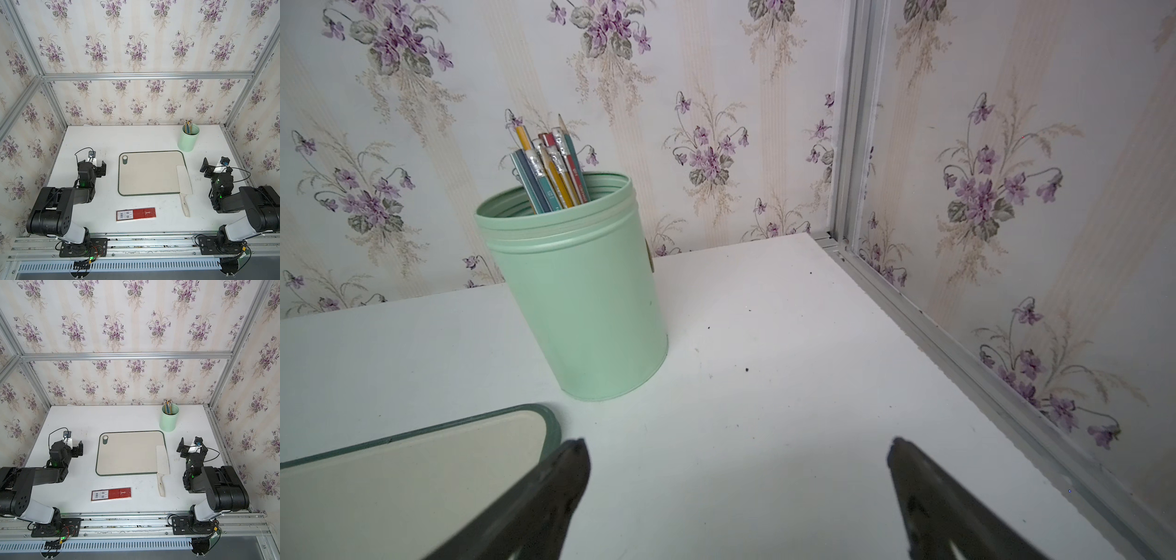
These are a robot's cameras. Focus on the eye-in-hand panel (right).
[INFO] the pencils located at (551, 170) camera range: 23.2 cm
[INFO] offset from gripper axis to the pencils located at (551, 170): left 13.2 cm and up 5.2 cm
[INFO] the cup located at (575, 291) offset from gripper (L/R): left 10.9 cm
